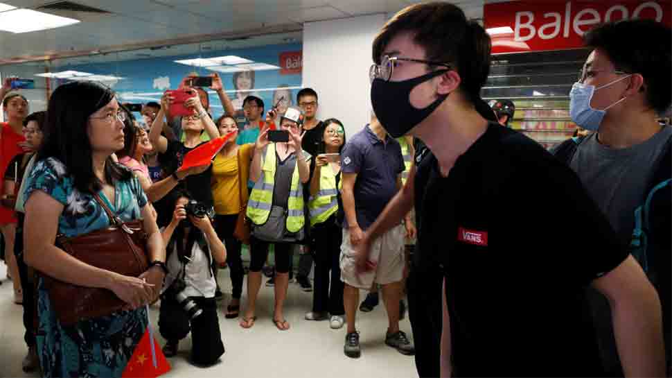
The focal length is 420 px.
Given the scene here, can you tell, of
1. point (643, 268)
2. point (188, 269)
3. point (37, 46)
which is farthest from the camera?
point (37, 46)

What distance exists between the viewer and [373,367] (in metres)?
2.88

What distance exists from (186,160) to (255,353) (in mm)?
1464

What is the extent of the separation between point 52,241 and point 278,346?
2.04 meters

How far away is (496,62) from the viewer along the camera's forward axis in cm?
471

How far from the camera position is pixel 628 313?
844 millimetres

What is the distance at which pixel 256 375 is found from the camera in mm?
2742

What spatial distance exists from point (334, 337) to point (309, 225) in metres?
1.00

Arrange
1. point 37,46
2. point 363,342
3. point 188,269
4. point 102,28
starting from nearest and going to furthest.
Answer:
point 188,269, point 363,342, point 102,28, point 37,46

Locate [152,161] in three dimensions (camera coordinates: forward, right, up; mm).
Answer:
(3369, -1456, 215)

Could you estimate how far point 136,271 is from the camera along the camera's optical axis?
5.24 feet

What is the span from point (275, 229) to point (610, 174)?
8.14ft

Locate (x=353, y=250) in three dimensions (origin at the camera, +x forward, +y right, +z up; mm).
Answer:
(2979, 124, -428)

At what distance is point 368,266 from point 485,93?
12.6 ft

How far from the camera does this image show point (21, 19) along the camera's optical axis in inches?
223

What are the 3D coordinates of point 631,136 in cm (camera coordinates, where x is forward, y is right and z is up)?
(136, 95, 17)

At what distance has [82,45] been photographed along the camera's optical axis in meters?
7.27

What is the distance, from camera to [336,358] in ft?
9.83

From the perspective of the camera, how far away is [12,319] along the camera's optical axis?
11.6 feet

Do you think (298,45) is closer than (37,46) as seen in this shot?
Yes

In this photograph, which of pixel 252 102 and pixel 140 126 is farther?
pixel 252 102

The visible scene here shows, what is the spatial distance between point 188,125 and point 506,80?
3403 millimetres

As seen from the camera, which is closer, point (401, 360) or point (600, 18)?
point (401, 360)
